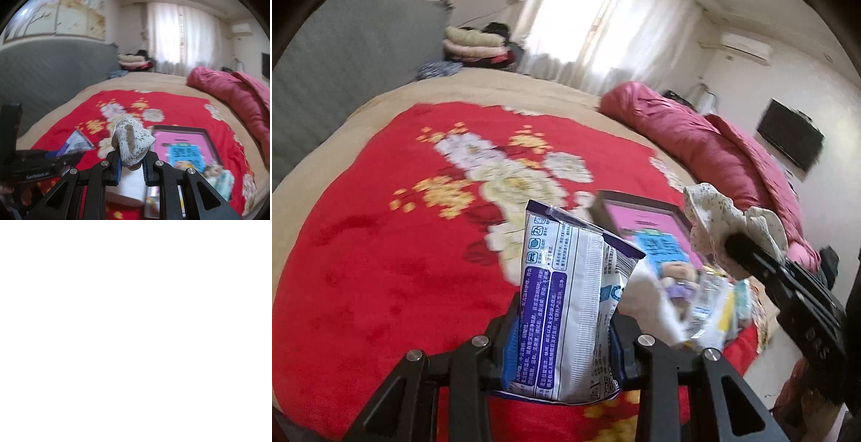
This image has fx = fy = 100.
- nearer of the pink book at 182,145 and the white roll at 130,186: white roll
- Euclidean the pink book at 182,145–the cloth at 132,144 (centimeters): 28.5
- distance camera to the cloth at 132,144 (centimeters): 9.8
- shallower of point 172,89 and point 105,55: point 172,89
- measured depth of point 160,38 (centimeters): 209.8
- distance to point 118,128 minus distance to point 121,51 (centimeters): -229.4
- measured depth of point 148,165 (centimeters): 8.1
